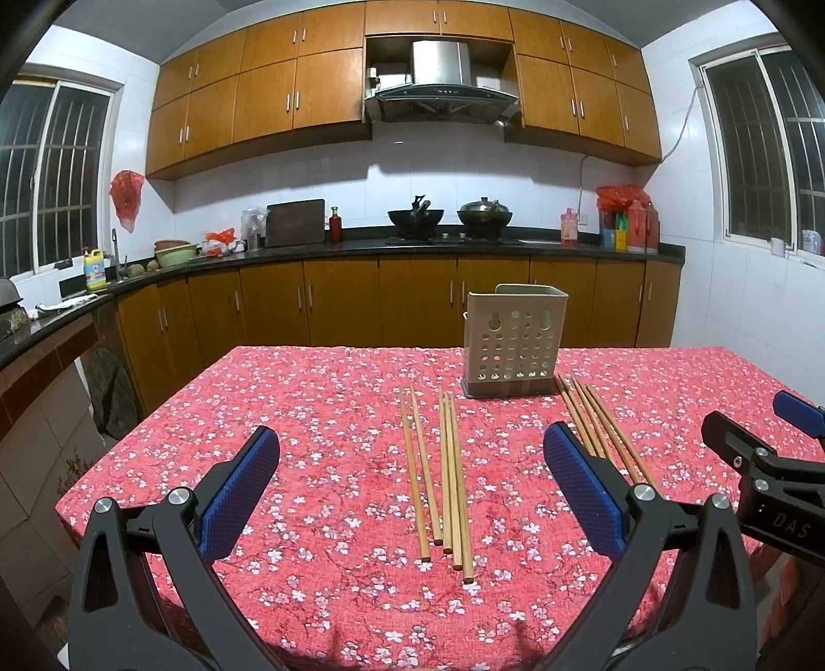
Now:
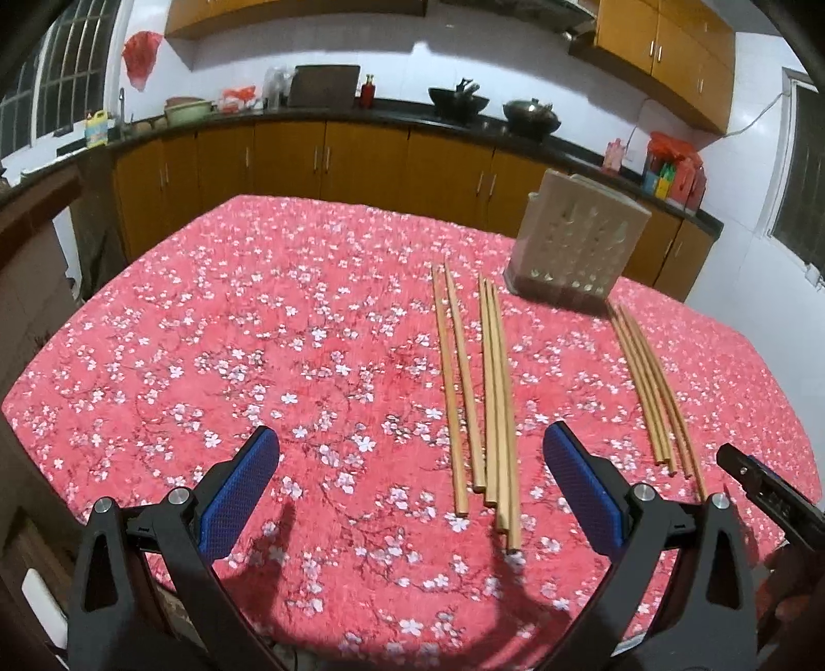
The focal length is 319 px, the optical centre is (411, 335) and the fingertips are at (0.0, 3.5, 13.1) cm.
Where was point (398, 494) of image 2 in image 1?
[379, 551]
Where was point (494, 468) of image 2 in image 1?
[448, 528]
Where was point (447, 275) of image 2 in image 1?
[412, 396]
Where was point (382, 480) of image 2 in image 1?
[368, 544]
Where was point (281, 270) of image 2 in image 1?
[283, 411]
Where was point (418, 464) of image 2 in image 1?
[392, 531]
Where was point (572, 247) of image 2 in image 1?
[506, 347]
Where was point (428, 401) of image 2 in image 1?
[398, 491]
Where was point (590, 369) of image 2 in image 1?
[537, 442]
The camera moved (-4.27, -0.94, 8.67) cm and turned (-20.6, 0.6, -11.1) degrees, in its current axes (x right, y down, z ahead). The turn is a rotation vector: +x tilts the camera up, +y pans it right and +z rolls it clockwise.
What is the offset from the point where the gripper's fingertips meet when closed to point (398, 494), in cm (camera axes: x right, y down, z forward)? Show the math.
Match in image 1: (379, 551)
Lens distortion: too large to triangulate
Depth by eye ≈ 15.4 cm
Right of the camera ≈ -0.7 cm
Down from the camera ≈ 8.4 cm
Offset = (right, down, depth) - fingertips = (-0.7, 8.4, 15.4) - (0.0, 3.5, 13.1) = (-0.7, 4.9, 2.3) cm
Between the fingers? no
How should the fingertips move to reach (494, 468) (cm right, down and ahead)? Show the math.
Match in image 1: (448, 528)
Lens distortion: too large to triangulate
Depth by eye ≈ 17.0 cm
Right of the camera ≈ 4.8 cm
Down from the camera ≈ 7.7 cm
Offset = (right, down, depth) - fingertips = (4.8, 7.7, 17.0) - (0.0, 3.5, 13.1) = (4.8, 4.2, 3.9) cm
Between the fingers? no
